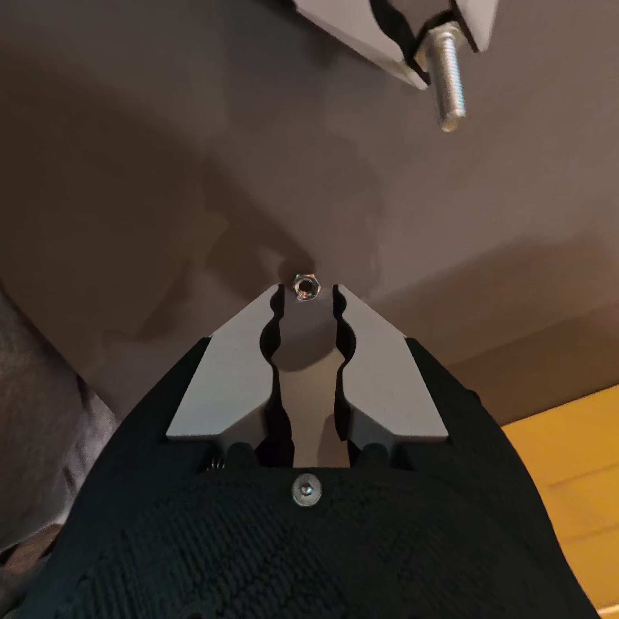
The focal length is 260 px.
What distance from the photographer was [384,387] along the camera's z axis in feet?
0.25

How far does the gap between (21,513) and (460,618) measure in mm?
299

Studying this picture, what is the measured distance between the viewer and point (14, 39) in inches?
4.98

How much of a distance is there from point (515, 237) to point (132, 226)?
234 millimetres

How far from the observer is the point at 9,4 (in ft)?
0.40

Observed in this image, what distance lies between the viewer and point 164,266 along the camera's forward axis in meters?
0.16

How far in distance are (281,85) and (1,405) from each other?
0.872 ft

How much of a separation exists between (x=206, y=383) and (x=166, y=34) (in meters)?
0.17

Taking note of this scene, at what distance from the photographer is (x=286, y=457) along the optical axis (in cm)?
21.2

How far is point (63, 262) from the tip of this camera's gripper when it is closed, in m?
0.15

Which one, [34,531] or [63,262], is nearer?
[63,262]

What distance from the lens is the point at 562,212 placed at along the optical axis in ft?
0.51

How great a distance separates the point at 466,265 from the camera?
0.17 meters

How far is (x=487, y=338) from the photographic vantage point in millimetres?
183

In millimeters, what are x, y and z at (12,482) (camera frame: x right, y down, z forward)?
(-207, 120, 180)

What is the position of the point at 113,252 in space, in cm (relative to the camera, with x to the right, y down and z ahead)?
(-12.0, -3.5, 16.0)

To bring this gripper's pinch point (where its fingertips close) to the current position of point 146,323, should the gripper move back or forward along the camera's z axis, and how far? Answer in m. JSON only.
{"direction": "forward", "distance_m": 0.022}

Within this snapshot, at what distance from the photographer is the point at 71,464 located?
0.840ft

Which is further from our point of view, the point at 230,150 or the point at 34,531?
the point at 34,531

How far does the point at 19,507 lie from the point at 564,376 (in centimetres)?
41.1

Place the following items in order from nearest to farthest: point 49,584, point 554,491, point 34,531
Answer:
1. point 49,584
2. point 554,491
3. point 34,531

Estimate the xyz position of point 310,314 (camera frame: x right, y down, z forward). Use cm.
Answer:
(0.1, 0.3, 17.6)

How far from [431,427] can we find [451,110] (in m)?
0.11

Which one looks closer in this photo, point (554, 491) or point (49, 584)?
point (49, 584)

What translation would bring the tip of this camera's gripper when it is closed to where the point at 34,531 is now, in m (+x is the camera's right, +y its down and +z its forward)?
(-0.223, 0.194, 0.058)

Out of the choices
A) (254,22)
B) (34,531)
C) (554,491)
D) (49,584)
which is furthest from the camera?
(34,531)

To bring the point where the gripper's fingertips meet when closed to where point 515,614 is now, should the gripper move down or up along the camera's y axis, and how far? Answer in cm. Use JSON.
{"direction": "down", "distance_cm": 5.7}
